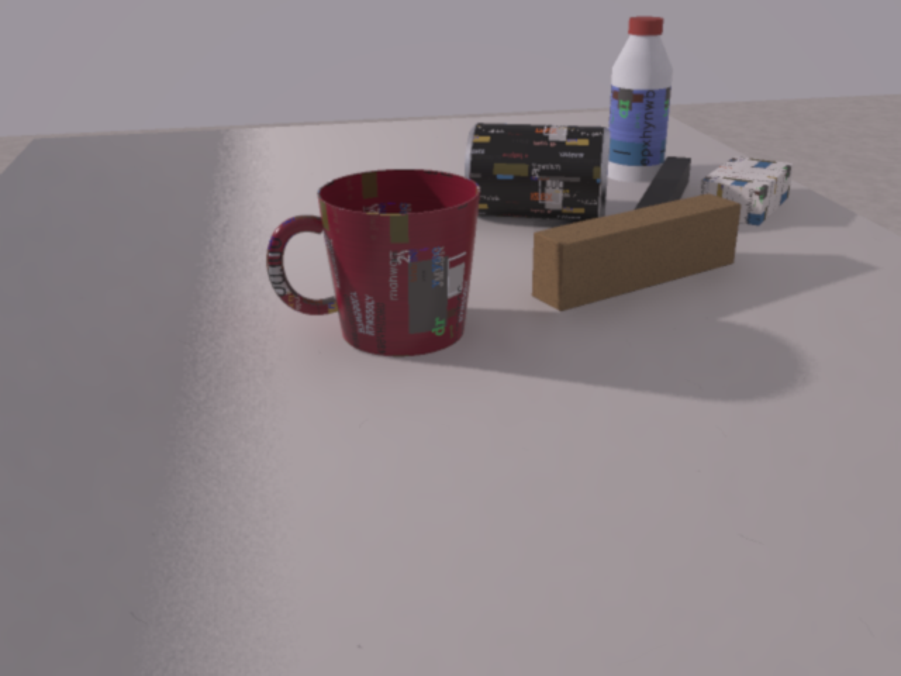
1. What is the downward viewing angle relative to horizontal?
25°.
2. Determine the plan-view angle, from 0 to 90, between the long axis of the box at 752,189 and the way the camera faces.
33°.
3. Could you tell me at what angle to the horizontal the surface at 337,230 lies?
85°.
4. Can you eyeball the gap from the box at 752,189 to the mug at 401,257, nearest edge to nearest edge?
10.8in.
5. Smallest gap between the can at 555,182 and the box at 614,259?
2.9in.
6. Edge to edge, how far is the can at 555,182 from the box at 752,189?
2.9in.
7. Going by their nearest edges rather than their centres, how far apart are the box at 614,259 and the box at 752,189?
3.2in.
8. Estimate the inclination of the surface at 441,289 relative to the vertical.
6°.
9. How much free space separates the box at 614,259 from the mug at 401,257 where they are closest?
2.1in.
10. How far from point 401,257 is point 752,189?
14.0in.
